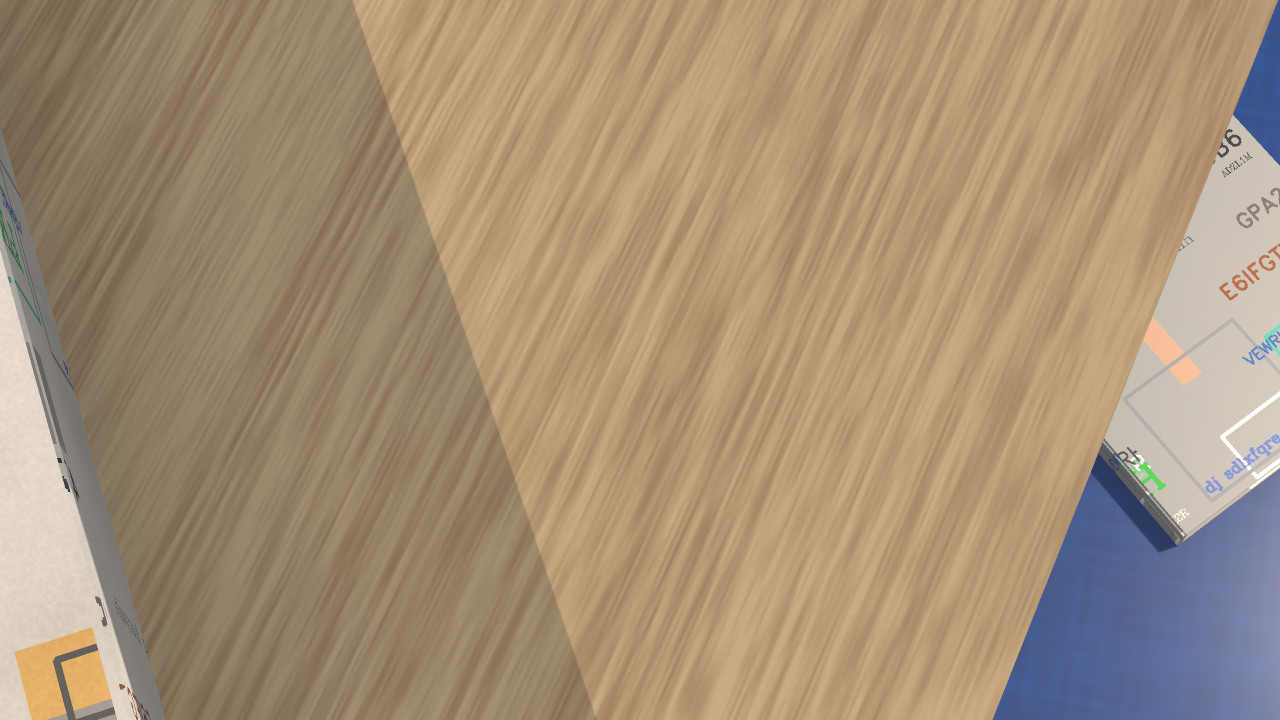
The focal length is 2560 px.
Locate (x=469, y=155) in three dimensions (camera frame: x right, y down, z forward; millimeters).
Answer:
(-30, -36, 444)

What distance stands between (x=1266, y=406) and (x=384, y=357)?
0.58 m

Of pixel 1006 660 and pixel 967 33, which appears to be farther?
pixel 967 33

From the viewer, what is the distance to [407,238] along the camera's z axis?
439 millimetres

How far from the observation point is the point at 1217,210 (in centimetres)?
96.8

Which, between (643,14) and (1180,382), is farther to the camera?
(1180,382)

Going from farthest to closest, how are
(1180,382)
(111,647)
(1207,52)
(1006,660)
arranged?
(1180,382) → (1207,52) → (1006,660) → (111,647)

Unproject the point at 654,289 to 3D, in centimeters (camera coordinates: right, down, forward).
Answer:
(0.2, -1.2, 43.5)

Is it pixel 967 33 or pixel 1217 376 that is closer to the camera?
pixel 967 33

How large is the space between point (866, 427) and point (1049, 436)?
0.100ft

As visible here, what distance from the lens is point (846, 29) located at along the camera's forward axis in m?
0.45

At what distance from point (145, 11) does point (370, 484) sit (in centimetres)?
9.8

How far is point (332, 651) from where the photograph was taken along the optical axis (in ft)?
1.35

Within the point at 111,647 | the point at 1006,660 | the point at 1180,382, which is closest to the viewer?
the point at 111,647

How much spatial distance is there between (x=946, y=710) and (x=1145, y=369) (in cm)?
55.6

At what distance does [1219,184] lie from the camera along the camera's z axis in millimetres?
972

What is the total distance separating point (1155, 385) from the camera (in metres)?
0.94

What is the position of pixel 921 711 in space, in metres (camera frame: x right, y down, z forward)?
(0.045, 0.056, 0.409)

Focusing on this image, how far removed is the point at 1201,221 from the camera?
0.97 metres

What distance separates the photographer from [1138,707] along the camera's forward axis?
913mm

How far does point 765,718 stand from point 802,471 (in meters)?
0.04

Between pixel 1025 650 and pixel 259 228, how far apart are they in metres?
0.54

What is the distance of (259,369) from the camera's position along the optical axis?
43.0cm
